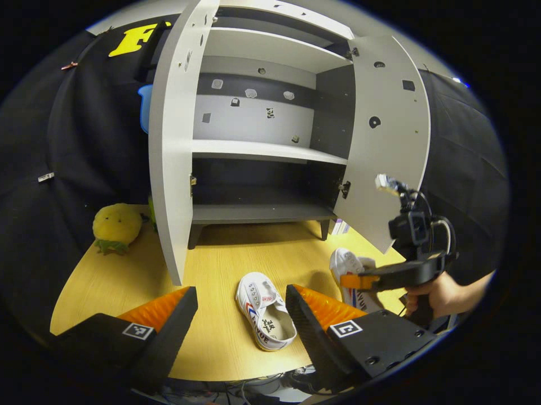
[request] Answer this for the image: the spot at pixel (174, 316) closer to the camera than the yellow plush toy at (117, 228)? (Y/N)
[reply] Y
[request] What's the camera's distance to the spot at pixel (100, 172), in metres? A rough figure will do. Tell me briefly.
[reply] Roughly 0.51m.
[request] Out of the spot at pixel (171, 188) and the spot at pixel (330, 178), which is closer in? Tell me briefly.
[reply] Closer: the spot at pixel (171, 188)
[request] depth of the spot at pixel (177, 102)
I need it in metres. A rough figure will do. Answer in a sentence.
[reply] I'd say 0.16m.
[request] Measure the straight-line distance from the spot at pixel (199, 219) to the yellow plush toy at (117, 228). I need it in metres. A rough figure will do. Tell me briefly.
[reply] 0.25m
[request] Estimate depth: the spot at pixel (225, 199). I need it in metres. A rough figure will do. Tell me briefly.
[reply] Maybe 0.55m.
